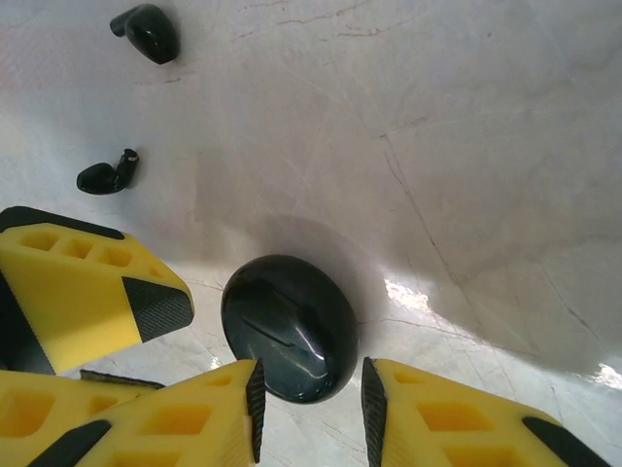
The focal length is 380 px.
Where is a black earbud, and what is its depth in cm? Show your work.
Location: (100, 179)
Opposite edges: (104, 163), (117, 191)
Size in pixels = √((117 − 104)² + (191 − 163)²) = 31 px
True size ≈ 1.4 cm
Distance = focal length × true size ÷ size in pixels = 380 × 1.4 ÷ 31 = 17.2 cm
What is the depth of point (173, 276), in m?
0.14
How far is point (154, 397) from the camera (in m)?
0.07
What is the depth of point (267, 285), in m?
0.11
